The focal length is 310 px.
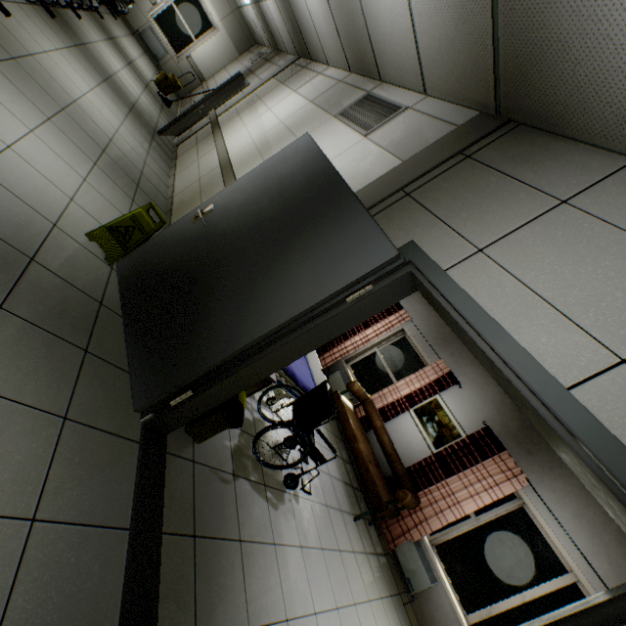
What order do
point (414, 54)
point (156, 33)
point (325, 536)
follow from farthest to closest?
1. point (156, 33)
2. point (325, 536)
3. point (414, 54)

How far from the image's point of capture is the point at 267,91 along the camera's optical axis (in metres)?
6.11

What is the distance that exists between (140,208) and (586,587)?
6875 millimetres

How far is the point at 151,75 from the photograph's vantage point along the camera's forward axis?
897 cm

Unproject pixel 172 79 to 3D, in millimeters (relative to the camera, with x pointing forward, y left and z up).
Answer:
(8727, 3913, 6504)

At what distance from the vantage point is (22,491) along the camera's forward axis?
138 centimetres

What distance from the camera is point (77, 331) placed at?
210 cm

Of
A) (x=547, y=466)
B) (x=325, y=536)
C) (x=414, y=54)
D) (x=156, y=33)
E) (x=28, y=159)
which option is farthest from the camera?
(x=156, y=33)

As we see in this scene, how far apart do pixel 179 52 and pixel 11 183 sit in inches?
457

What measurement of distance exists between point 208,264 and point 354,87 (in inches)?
132

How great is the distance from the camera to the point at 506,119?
7.41ft

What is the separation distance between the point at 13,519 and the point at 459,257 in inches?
96.1

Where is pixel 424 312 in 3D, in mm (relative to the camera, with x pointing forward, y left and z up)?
(7539, -2674, 12)

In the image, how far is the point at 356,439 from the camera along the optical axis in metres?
5.34

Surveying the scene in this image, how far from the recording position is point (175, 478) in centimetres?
217

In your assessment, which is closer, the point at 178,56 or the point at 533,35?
the point at 533,35

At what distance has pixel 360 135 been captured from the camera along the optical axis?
3219 mm

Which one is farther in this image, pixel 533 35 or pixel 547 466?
pixel 547 466

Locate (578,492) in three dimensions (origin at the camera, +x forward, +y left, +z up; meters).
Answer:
(4.61, -3.91, -2.64)

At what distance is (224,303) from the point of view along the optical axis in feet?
7.18

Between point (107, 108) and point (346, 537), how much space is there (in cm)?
703

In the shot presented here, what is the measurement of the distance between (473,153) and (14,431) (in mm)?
3177
